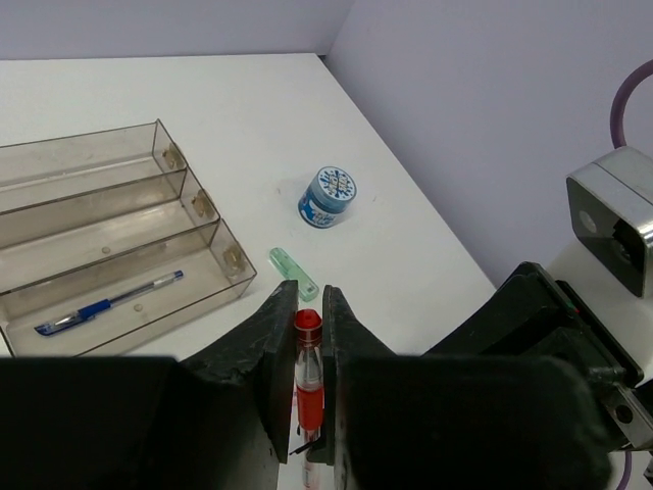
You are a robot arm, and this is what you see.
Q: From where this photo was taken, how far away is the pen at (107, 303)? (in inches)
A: 16.3in
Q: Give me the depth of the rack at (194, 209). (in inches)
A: 19.8in
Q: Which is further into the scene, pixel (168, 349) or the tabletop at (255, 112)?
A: the tabletop at (255, 112)
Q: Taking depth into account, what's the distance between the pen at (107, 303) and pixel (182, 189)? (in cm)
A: 17.0cm
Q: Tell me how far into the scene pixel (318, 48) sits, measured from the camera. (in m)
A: 0.858m
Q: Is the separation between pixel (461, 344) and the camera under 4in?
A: no
